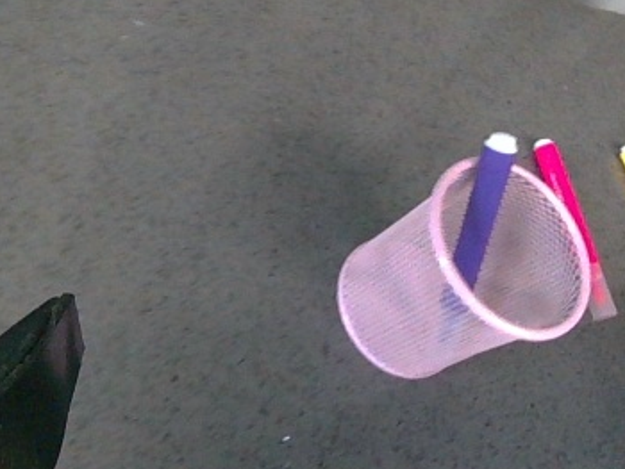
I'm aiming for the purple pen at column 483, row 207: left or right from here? The purple pen at column 483, row 207? right.
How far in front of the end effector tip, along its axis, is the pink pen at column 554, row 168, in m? It's 0.364 m.
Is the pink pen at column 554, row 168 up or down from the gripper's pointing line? The gripper should go down.
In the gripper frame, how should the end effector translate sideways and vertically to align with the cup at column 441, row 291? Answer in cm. You'd move 5.5 cm right and 12.7 cm down.
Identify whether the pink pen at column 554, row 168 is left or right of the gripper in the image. Right, no doubt.
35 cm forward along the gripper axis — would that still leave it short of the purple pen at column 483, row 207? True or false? false
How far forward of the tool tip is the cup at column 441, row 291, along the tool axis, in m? Around 0.165 m forward.
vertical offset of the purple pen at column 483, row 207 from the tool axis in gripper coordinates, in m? Move 0.113 m down.
